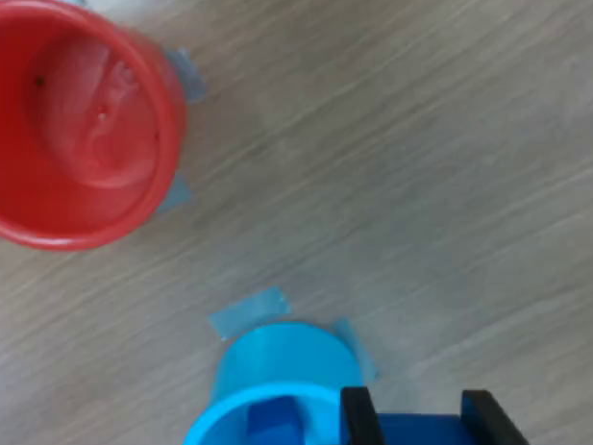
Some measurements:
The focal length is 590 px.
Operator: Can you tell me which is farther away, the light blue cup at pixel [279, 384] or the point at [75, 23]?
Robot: The light blue cup at pixel [279, 384]
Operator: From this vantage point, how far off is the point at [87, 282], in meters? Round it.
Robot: About 0.32 meters
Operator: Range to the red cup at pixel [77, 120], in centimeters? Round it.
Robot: About 29 centimeters
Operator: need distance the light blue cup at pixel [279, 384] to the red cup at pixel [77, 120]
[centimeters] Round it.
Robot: About 16 centimeters
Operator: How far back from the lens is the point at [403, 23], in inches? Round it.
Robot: About 11 inches
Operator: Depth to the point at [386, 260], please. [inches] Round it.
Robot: About 12 inches
